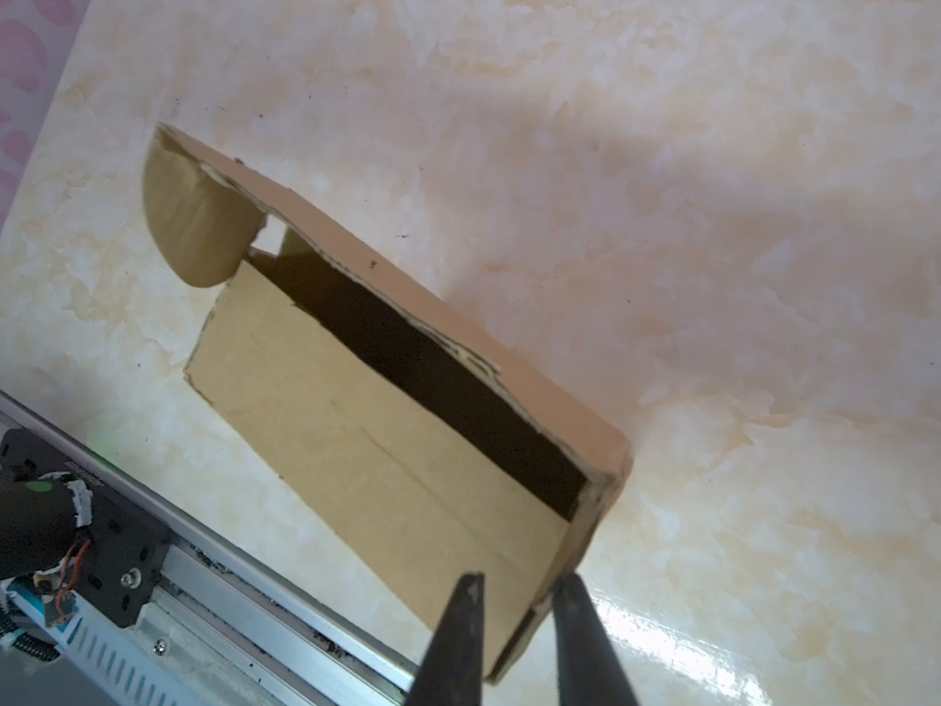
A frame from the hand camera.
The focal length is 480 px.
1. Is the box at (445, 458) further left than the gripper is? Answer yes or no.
Yes.
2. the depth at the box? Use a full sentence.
Looking through the camera, the box is about 14.4 centimeters away.
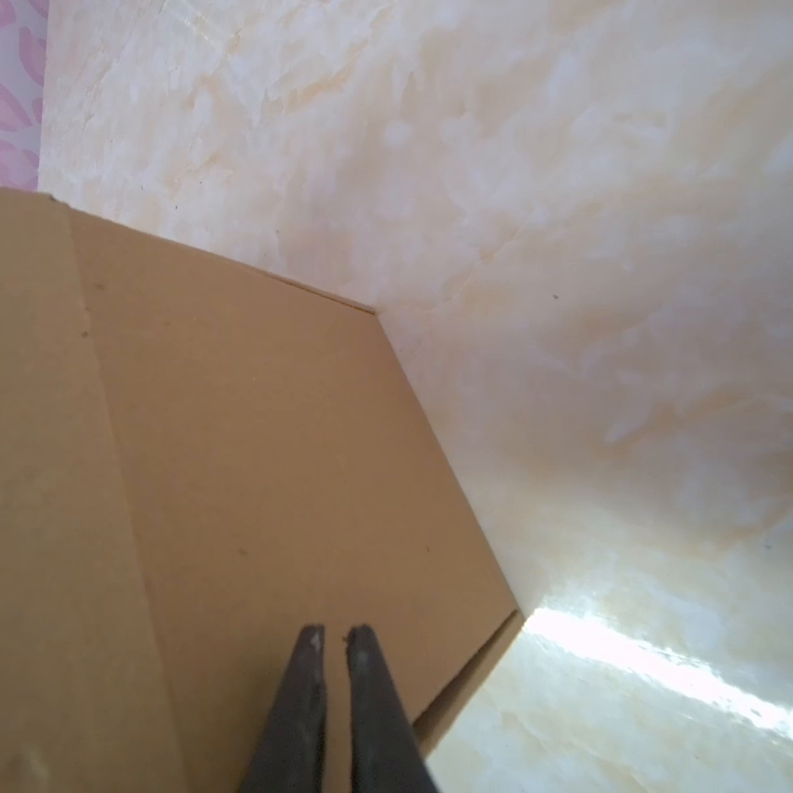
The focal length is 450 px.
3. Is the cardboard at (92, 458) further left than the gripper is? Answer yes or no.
Yes.
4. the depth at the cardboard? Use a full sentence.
Looking through the camera, the cardboard is about 9.2 centimeters away.
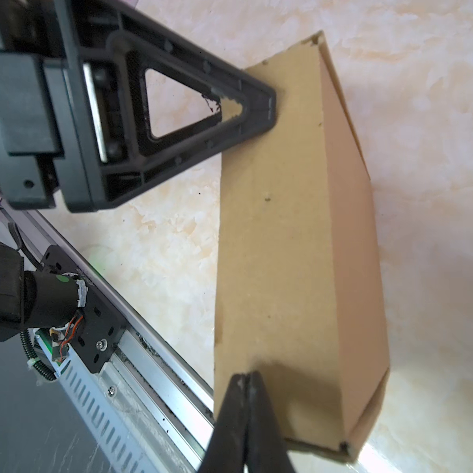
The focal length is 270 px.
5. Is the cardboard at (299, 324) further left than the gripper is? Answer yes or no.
No.
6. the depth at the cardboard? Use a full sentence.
Looking through the camera, the cardboard is about 9.8 centimeters away.
